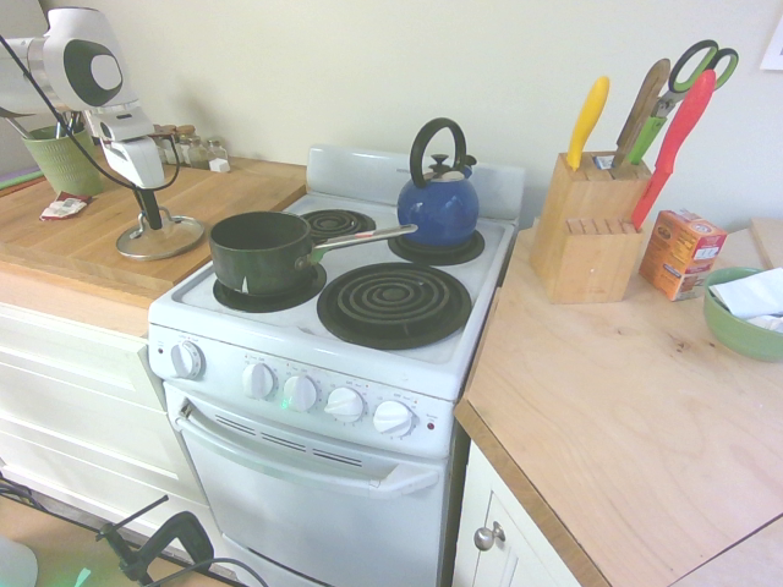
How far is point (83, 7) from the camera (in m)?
0.676
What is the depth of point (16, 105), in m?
0.649
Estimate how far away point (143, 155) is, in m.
0.739
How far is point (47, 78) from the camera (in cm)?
62.2
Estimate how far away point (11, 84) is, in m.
0.626
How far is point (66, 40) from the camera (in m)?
0.622
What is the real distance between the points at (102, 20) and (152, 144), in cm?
18.3
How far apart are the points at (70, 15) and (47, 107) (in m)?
0.134
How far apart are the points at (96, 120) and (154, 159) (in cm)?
10.0
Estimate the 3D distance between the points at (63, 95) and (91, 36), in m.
0.106
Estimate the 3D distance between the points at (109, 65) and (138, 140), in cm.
10.6
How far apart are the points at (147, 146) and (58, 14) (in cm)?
19.7
